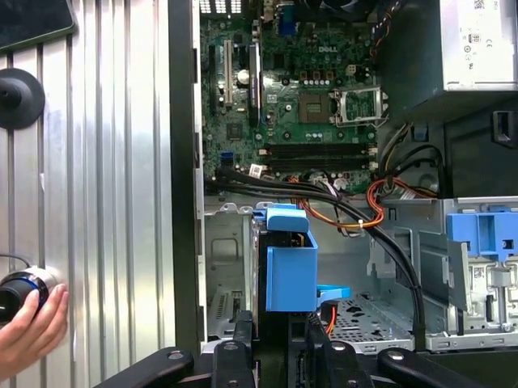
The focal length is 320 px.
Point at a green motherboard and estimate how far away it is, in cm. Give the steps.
Position in the image: (319, 94)
Endpoints: (287, 176), (291, 34)
Size in the image = √((291 − 287)² + (176 − 34)²) = 142 px
Real size ≈ 19.8 cm
Distance = focal length × real size ÷ size in the image = 320 × 19.8 ÷ 142 = 44.6 cm
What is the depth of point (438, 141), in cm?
46.0
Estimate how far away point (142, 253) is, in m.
0.438
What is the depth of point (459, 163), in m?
0.429
